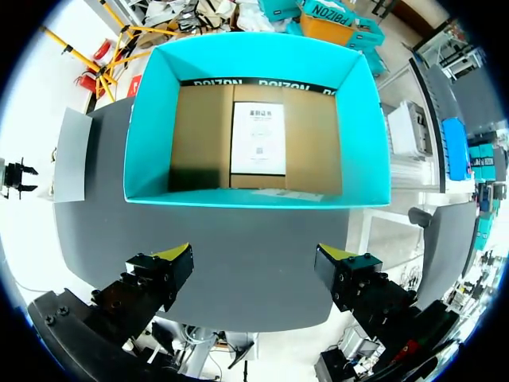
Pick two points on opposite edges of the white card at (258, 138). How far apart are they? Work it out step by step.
Actual size ≈ 11.3 cm
Endpoints: (232, 137), (285, 139)
Apparent size = √((285 − 232)² + (139 − 137)²) = 53 px
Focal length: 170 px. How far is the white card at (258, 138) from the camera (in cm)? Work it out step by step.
Depth = focal length × actual size / apparent size = 170 × 11.3 / 53 = 36.2 cm
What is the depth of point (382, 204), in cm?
20.6
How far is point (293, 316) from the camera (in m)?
0.356
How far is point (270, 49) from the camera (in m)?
0.226
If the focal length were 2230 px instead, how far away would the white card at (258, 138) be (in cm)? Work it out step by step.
Depth = focal length × actual size / apparent size = 2230 × 11.3 / 53 = 475.5 cm
